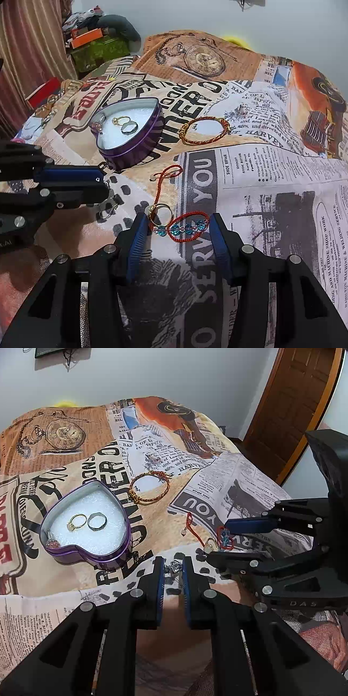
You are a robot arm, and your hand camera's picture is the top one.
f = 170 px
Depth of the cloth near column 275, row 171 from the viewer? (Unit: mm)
Depth: 135 mm.
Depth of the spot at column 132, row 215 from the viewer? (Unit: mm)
Depth: 121 mm.
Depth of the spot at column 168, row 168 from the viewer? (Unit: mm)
Depth: 141 mm.
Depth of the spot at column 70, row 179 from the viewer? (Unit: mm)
Depth: 110 mm.
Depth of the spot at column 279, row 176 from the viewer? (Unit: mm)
Depth: 131 mm.
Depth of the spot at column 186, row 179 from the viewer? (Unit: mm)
Depth: 131 mm.
